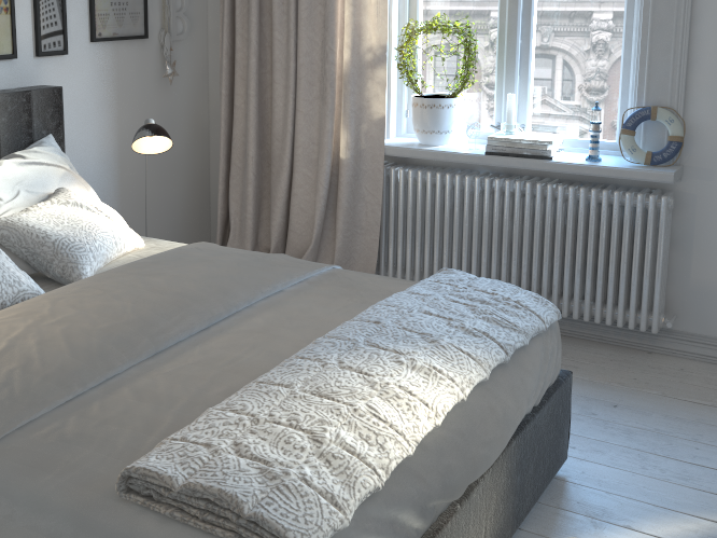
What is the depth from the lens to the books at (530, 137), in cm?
393.3
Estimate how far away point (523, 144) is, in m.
3.93
